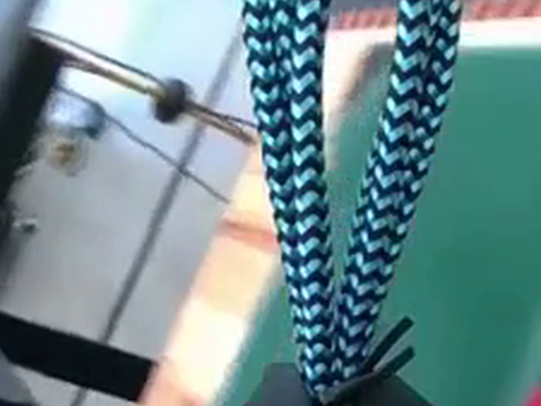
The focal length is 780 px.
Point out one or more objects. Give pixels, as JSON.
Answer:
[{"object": "teal-black braided cable", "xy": [347, 66]}]

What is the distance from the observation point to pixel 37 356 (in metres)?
1.259

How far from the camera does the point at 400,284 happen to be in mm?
263

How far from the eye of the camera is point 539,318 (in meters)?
0.287

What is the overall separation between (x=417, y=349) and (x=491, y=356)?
33 millimetres

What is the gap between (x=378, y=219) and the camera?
0.091m

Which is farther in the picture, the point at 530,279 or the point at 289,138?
the point at 530,279

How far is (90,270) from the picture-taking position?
2.669 meters

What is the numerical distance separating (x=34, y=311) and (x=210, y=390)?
2.628 meters

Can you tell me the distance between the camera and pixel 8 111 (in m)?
0.638

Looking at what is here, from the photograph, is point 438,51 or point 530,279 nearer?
point 438,51

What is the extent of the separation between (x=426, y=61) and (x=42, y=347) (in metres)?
1.270

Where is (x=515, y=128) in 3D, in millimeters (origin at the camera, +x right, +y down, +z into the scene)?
(73, -22, 237)

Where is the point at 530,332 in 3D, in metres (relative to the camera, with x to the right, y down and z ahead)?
(0.096, 0.048, 0.288)

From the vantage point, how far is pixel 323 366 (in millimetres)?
93

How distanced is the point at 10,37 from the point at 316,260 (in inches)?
23.74

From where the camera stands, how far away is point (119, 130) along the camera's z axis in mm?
2918
